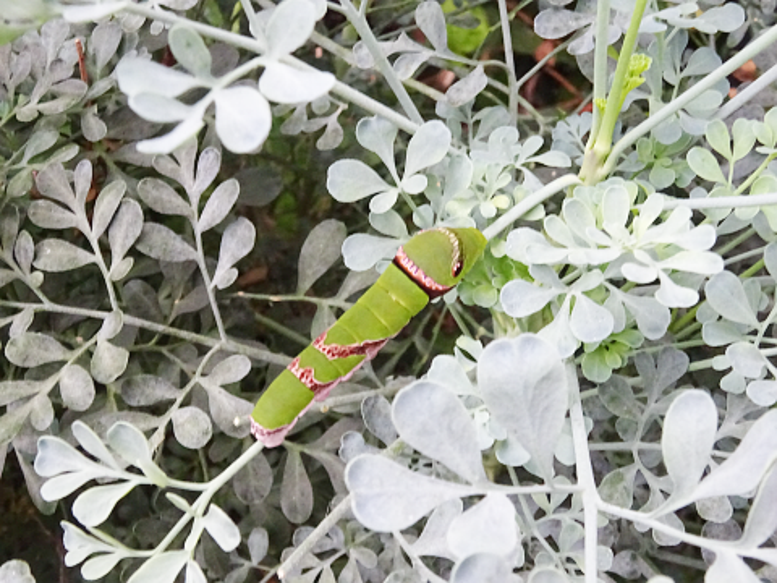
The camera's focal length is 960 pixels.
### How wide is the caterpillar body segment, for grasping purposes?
0.8 centimetres

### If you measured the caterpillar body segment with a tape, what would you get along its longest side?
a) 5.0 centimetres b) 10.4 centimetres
a)

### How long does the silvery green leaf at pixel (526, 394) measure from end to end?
1.7 centimetres

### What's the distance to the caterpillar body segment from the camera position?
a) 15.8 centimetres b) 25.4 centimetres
a)

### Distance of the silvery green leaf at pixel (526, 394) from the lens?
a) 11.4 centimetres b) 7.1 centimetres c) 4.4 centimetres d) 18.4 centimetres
a)

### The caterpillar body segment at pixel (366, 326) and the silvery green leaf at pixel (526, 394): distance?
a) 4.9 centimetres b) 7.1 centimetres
a)

